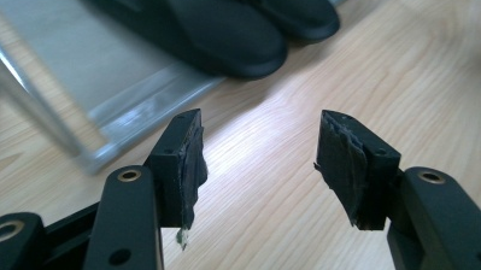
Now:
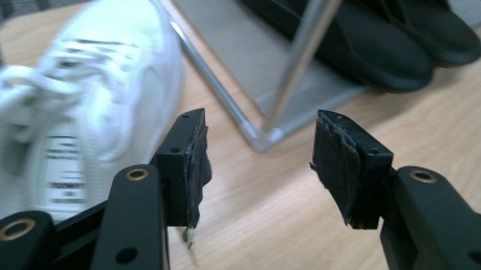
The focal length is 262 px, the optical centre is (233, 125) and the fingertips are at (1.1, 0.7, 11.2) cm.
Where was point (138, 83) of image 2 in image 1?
out of view
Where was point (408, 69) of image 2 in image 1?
[261, 52]
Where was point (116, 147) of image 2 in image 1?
out of view
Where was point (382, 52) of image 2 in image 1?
[231, 37]
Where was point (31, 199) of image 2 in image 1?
out of view
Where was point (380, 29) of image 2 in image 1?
[231, 12]
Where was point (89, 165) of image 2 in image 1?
out of view
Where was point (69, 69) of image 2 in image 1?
out of view
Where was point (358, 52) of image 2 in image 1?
[202, 41]
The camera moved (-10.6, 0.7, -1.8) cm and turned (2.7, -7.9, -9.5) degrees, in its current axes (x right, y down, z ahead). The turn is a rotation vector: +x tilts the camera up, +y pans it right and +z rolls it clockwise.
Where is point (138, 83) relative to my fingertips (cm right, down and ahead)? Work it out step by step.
Match in image 1: out of view, so can't triangulate
Estimated depth ≈ 16.3 cm
Right of the camera = (x − centre x) × depth ÷ focal length = (138 − 233) × 16.3 ÷ 262 = -5.9 cm
Down from the camera = (y − centre y) × depth ÷ focal length = (83 − 125) × 16.3 ÷ 262 = -2.6 cm
From the fingertips = (right, down, depth) − fingertips = (-5.9, -2.6, 16.3) − (1.1, 0.7, 11.2) = (-7.0, -3.3, 5.1) cm
Would closing now pinch that exact spot? no
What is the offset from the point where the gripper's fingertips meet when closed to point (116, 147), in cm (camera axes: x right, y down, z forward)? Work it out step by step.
Match in image 1: out of view, so can't triangulate
Estimated depth ≈ 14.8 cm
Right of the camera = (x − centre x) × depth ÷ focal length = (116 − 233) × 14.8 ÷ 262 = -6.6 cm
Down from the camera = (y − centre y) × depth ÷ focal length = (147 − 125) × 14.8 ÷ 262 = 1.2 cm
From the fingertips = (right, down, depth) − fingertips = (-6.6, 1.2, 14.8) − (1.1, 0.7, 11.2) = (-7.7, 0.5, 3.6) cm
Would closing now pinch that exact spot? no
